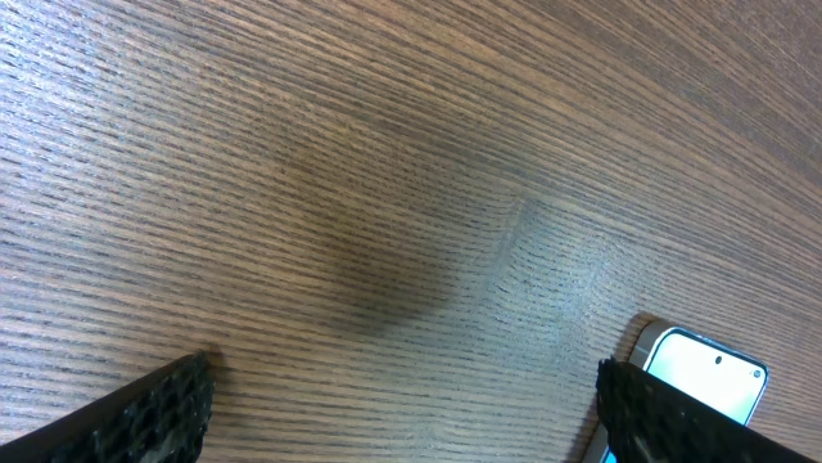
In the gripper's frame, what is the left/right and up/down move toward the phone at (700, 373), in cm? 10.9 right; 4.4 down
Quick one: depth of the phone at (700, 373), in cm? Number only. 15.5
